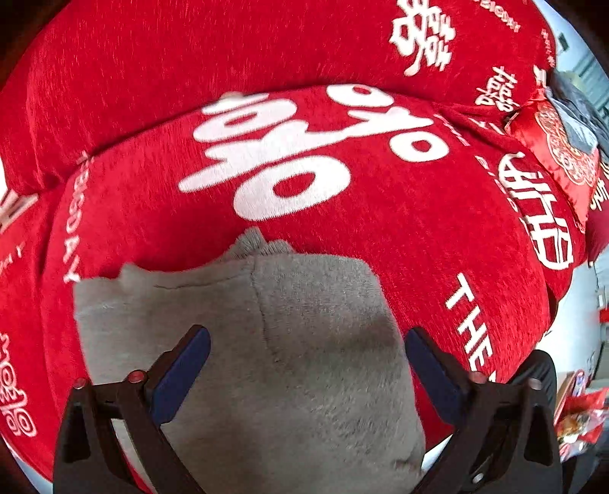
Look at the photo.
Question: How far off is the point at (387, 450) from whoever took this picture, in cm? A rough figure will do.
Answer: 10 cm

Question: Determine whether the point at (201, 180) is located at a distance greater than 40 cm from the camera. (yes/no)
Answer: no

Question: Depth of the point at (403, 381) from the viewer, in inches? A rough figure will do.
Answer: 5 in

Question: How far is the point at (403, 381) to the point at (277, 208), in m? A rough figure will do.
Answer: 0.17 m

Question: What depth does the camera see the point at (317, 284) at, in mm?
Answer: 133 mm

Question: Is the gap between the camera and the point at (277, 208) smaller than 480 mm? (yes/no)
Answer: yes

